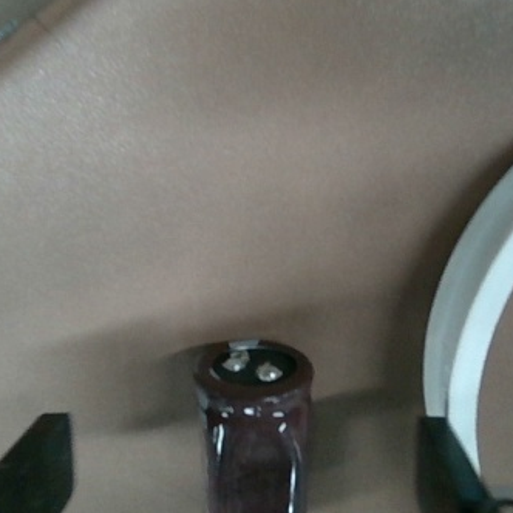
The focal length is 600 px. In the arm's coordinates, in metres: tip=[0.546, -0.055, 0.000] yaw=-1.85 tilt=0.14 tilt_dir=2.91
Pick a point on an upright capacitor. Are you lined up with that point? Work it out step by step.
Upright capacitor: pixel (254, 456)
Spot straight below the gripper: (243, 449)
Gap right in the picture ≈ 0.004 m
Gap up in the picture ≈ 0.012 m
Picture right, in the arm's axes = (cos(yaw), sin(yaw)) = (cos(-1.85), sin(-1.85)) = (-0.276, -0.961)
Picture up, in the arm's axes = (-sin(yaw), cos(yaw)) = (0.961, -0.276)
Move = gap right * picture right + gap up * picture up = 0.004 * (-0.276, -0.961) + 0.012 * (0.961, -0.276) = (0.010, -0.007) m
Goal = tip + move = (0.546, -0.055) + (0.010, -0.007) = (0.556, -0.062) m
Distance to move = sqrt(0.010^2 + (-0.007)^2) = 0.012 m
Lined up (within 0.02 m)? 0.012 < 0.02, so yes
